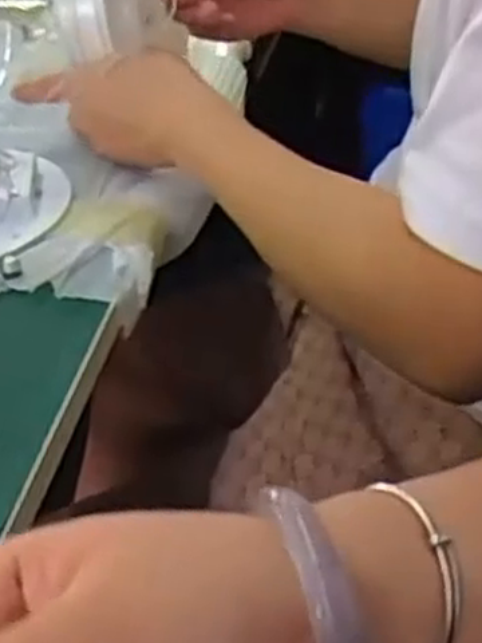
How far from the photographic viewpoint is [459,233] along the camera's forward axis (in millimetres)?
440

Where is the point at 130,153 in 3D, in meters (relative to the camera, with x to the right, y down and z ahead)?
(-0.067, -0.103, 0.616)

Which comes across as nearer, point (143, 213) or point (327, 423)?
point (143, 213)

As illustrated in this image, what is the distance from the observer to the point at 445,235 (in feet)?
1.466

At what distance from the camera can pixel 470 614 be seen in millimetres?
294

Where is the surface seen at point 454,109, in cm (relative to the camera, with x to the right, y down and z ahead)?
(9.4, -9.3, 43.4)

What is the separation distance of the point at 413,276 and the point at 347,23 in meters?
0.314

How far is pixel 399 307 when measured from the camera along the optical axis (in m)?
0.477

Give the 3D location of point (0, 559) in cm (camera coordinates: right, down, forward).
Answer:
(-6.1, 6.0, 26.1)

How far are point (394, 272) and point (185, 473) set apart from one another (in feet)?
0.932

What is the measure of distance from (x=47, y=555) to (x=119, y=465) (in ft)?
2.208

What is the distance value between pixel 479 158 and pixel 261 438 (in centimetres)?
31.0

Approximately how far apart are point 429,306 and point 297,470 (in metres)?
0.216

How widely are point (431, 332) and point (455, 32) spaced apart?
138mm

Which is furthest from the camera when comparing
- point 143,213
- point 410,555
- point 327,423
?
point 327,423

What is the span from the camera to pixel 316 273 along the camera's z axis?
49.8 cm

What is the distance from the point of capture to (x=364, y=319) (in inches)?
19.47

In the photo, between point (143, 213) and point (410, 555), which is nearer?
point (410, 555)

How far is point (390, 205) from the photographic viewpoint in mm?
480

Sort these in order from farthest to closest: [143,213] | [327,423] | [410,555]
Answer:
[327,423]
[143,213]
[410,555]

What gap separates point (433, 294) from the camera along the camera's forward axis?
46.2cm

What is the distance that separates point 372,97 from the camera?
4.545ft
